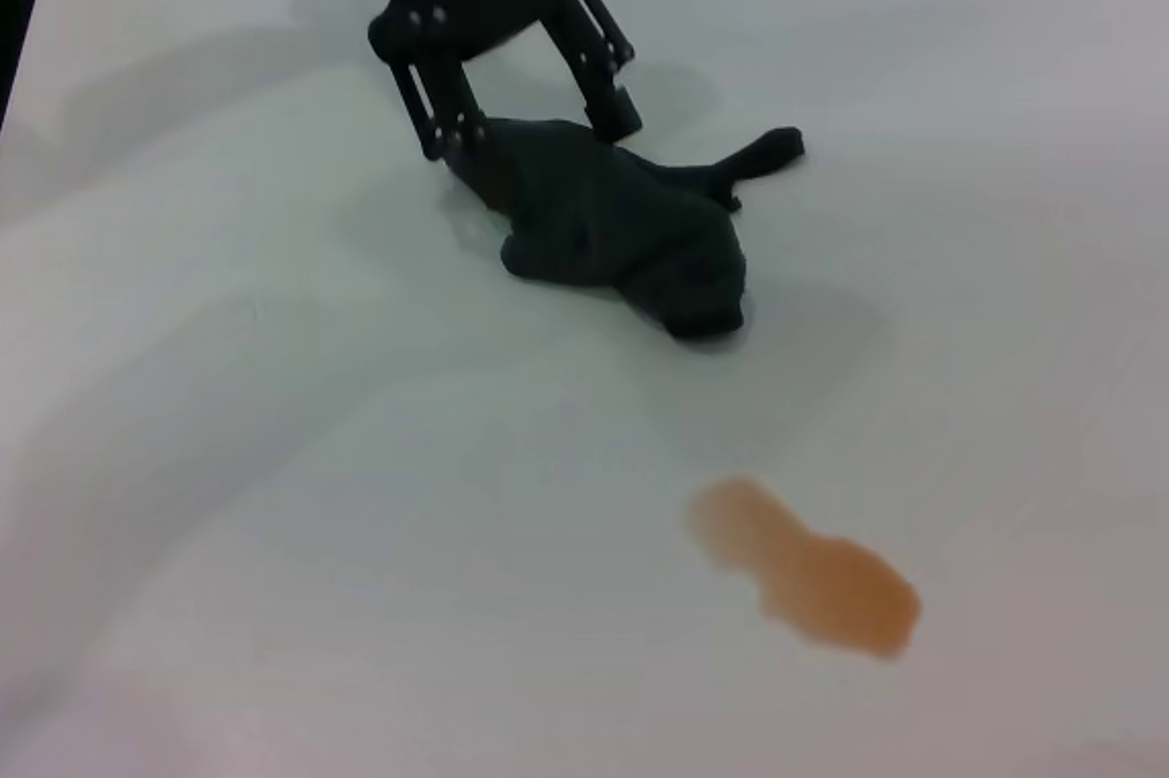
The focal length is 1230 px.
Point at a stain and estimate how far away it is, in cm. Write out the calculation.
Location: (826, 585)
Opposite edges: (692, 508), (908, 636)
Size in pixels = √((908 − 692)² + (636 − 508)²) = 251 px
Real size ≈ 6.7 cm
Distance from the camera = focal length × real size / size in pixels = 1230 × 6.7 / 251 = 32.8 cm
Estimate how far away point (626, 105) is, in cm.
49.3
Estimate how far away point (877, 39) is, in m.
0.581
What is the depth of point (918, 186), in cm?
48.8
